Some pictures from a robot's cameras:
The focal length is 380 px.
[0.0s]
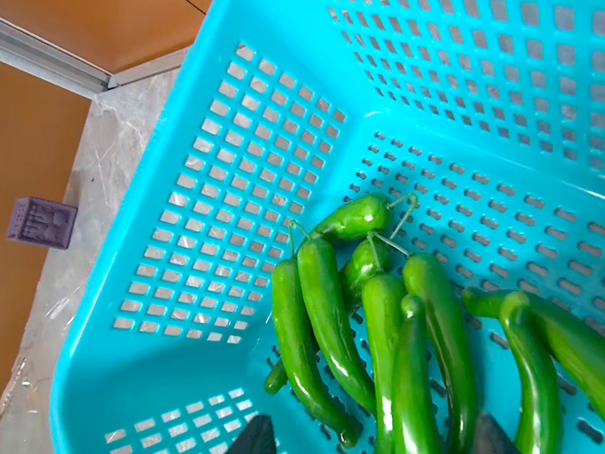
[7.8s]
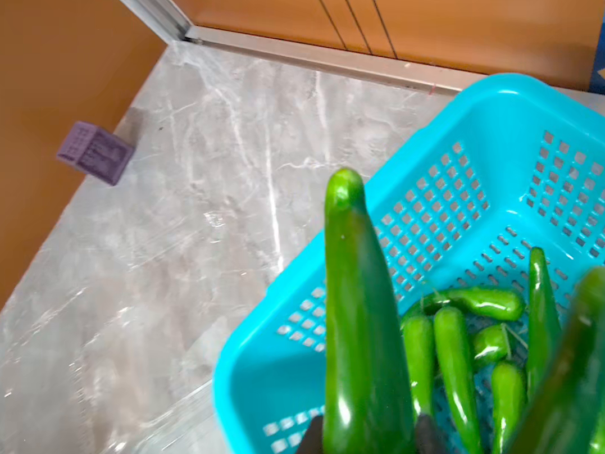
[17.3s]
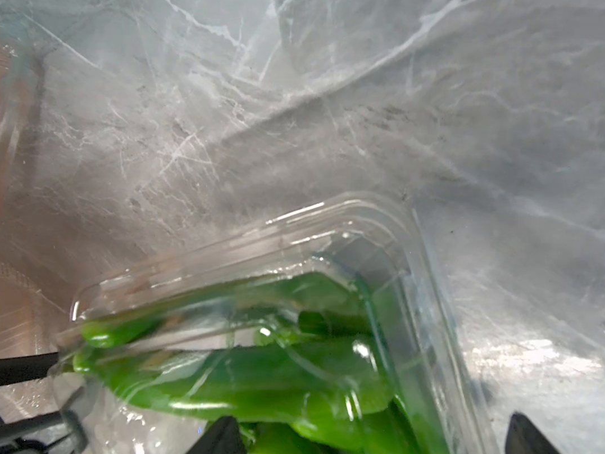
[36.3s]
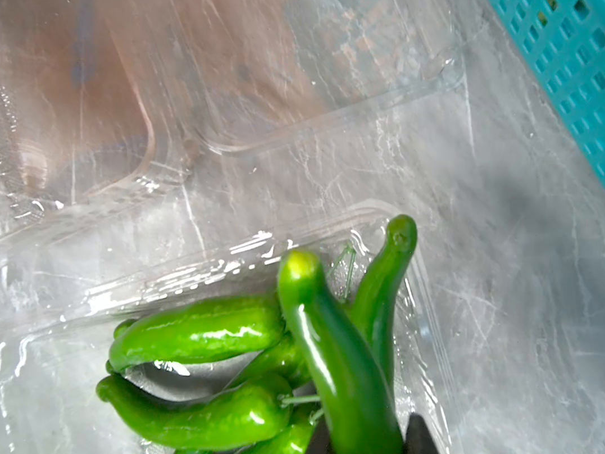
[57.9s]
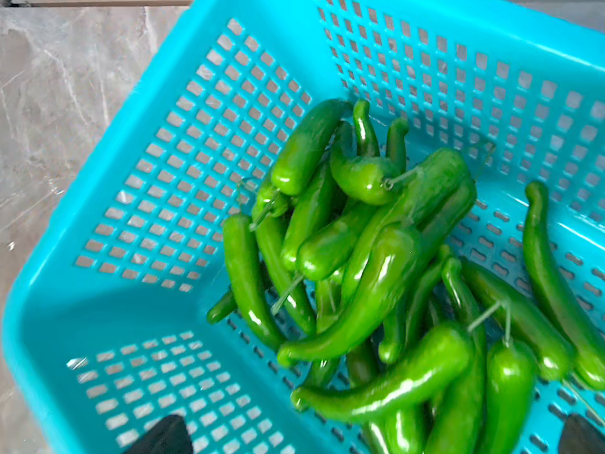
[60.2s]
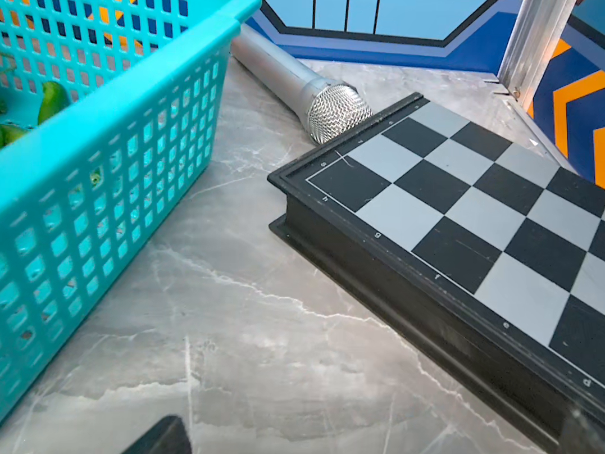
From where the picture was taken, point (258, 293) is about 8 in away.
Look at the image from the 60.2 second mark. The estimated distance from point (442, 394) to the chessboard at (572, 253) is 4 in.
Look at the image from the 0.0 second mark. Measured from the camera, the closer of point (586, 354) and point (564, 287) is point (586, 354).
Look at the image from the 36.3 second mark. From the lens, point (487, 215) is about 7 in away.
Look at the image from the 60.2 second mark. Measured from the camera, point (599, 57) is 13 in away.
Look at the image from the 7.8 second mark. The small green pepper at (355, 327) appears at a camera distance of 3 in.
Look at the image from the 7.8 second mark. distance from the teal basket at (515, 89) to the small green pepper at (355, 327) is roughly 7 in
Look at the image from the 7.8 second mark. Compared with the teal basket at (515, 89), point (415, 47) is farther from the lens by 7 in.
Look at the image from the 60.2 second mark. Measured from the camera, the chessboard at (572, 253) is 7 in away.
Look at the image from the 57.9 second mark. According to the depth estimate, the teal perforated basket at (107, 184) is 9 in from the camera.
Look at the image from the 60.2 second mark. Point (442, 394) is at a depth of 7 in.
